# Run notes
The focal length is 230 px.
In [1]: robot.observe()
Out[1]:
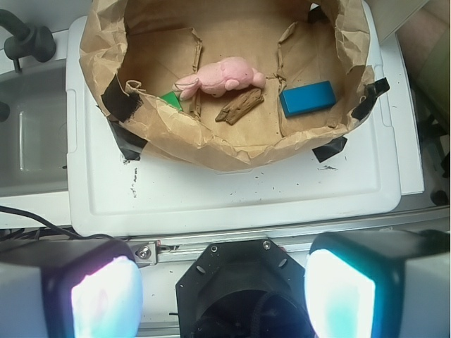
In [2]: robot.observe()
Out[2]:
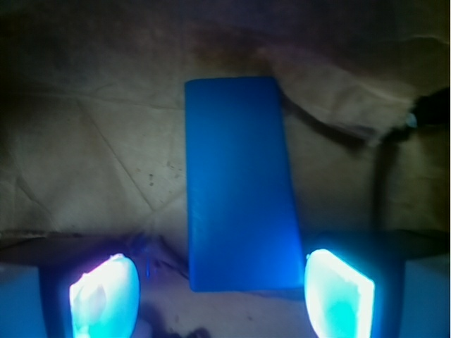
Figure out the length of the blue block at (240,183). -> 6.1 centimetres
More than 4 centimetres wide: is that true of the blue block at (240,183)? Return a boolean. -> false
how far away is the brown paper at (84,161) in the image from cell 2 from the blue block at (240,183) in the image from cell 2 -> 5.4 centimetres
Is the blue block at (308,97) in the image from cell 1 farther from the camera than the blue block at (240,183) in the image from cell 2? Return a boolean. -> true
